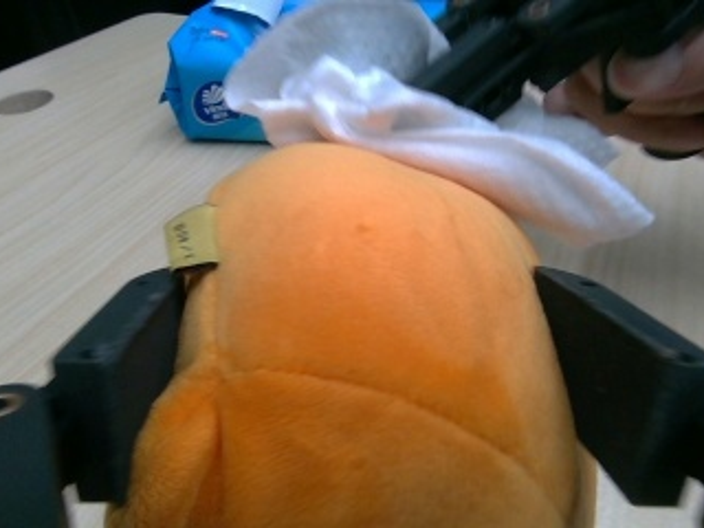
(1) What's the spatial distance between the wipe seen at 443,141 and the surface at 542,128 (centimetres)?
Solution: About 4.4 cm apart.
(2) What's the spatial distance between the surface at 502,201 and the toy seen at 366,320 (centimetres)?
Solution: About 6.0 cm apart.
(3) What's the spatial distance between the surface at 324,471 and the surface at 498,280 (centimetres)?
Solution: About 4.5 cm apart.
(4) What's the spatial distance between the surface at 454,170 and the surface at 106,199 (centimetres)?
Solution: About 24.5 cm apart.
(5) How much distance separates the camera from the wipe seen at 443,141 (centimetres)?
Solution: Approximately 11.5 cm.
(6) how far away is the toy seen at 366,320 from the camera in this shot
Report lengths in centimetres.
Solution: Approximately 7.2 cm.
